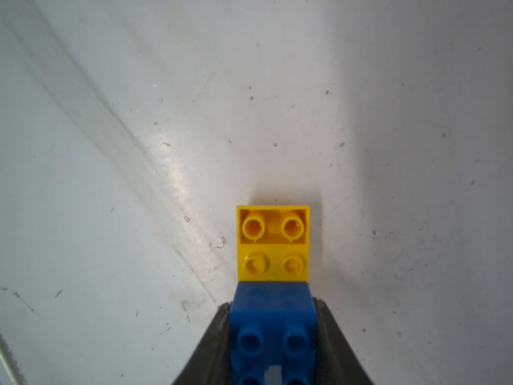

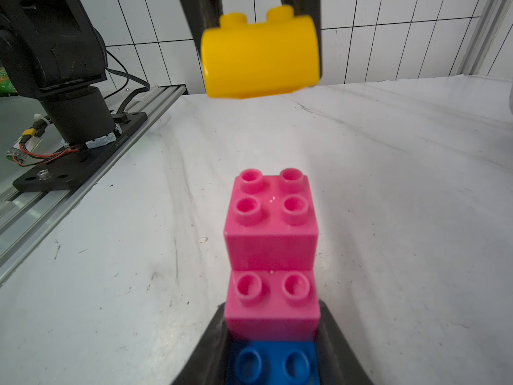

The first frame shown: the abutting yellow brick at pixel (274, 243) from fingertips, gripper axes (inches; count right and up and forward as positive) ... 0.0, 1.1, 0.4
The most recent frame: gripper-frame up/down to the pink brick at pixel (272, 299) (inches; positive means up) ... 1.0
